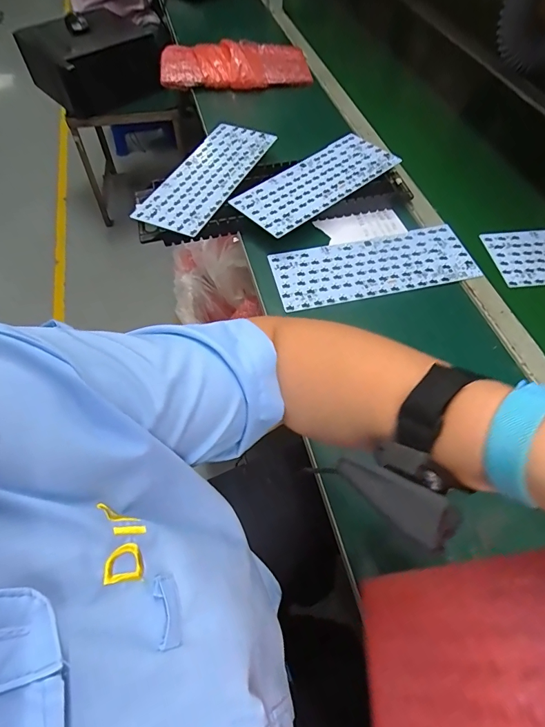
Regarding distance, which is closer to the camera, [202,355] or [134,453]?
[134,453]

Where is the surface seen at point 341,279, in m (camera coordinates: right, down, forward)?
(0.105, -0.127, 0.605)

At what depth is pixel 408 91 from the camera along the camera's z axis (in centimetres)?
164.9

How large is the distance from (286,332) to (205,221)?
15.07 inches

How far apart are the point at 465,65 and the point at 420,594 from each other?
5.916 feet

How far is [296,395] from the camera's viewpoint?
315mm

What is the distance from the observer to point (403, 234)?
66.2cm

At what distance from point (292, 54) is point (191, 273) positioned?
61.4 centimetres

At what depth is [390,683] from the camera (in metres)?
0.293

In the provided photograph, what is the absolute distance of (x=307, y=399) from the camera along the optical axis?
12.15 inches

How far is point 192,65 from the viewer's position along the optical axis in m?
0.958

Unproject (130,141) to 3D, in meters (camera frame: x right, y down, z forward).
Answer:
(-0.723, -1.129, 2.029)

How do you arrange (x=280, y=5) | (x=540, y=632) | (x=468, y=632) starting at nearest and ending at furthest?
(x=540, y=632), (x=468, y=632), (x=280, y=5)

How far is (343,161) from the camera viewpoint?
72.2cm

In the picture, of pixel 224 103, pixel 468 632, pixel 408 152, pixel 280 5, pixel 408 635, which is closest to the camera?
pixel 468 632

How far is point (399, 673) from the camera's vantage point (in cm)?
28.9

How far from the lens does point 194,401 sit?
25.4 centimetres

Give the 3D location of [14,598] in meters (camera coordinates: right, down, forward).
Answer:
(-0.099, 0.090, 0.154)

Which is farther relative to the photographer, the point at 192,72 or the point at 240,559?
the point at 192,72

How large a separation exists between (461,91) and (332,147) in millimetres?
1106

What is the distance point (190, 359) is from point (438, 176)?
1.444m

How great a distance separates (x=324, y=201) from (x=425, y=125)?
47.89 inches

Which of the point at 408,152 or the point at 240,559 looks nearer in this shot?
the point at 240,559
